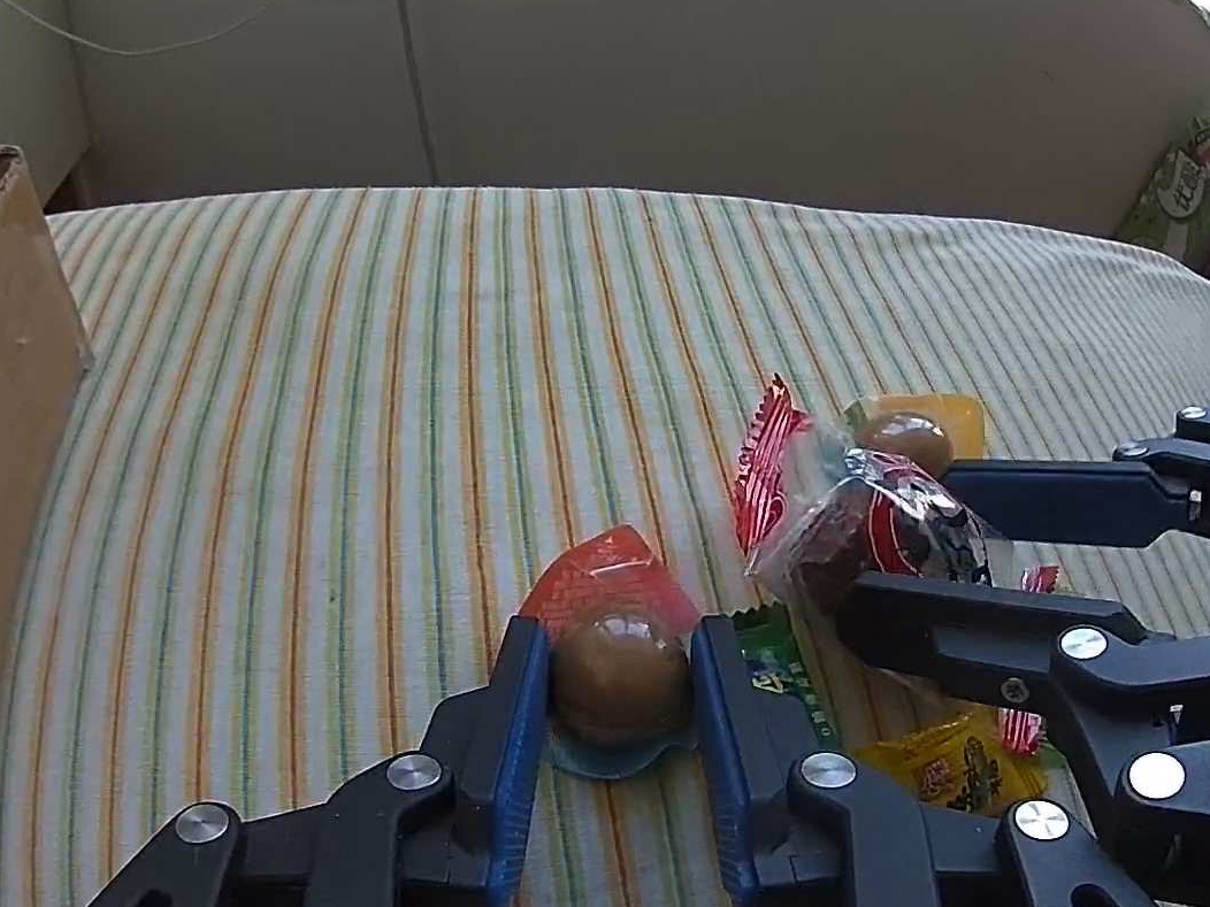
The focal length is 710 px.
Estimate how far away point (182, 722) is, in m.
0.106
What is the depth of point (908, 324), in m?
0.214
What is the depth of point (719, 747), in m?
0.086
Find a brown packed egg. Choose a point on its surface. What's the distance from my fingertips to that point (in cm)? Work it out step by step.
Where the fingertips would meet: at (618, 641), depth ≈ 13.1 cm
Brown packed egg: at (618, 665), depth ≈ 11.3 cm
Ahead = object depth - fingertip depth = 11.3 - 13.1 = -1.8 cm
Right of the fingertips ≈ 0.0 cm
Down from the fingertips ≈ -0.1 cm
Distance = √(ahead² + right² + down²) = √((-1.8)² + 0.0² + (-0.1)²) = 1.8 cm
